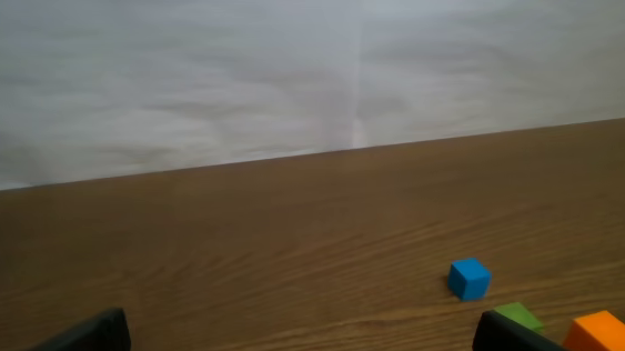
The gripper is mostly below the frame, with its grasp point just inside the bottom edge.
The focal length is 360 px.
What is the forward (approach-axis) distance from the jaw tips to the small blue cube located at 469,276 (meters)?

Approximately 0.206 meters.

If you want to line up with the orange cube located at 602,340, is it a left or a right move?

Right.

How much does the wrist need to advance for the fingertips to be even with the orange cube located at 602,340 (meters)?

Approximately 0.097 meters.

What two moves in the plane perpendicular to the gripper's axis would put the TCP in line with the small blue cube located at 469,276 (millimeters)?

147 millimeters right; 137 millimeters down.

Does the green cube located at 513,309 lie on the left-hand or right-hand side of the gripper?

Right.

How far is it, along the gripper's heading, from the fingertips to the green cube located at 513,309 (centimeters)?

Approximately 16.8 centimeters.

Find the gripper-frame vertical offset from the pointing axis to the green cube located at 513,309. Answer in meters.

0.141 meters down.

